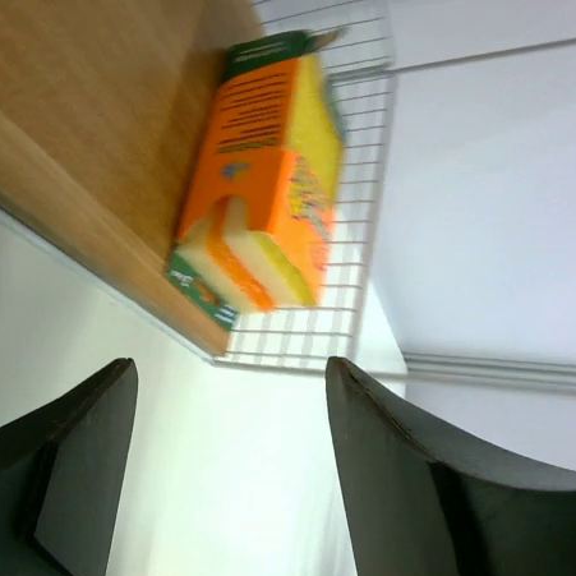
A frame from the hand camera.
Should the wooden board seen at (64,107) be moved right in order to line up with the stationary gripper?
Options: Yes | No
Yes

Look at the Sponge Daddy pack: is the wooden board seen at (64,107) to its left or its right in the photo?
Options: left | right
left

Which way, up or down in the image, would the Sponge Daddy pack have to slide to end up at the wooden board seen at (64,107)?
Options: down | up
up

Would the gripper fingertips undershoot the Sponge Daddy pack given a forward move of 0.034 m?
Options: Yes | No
Yes

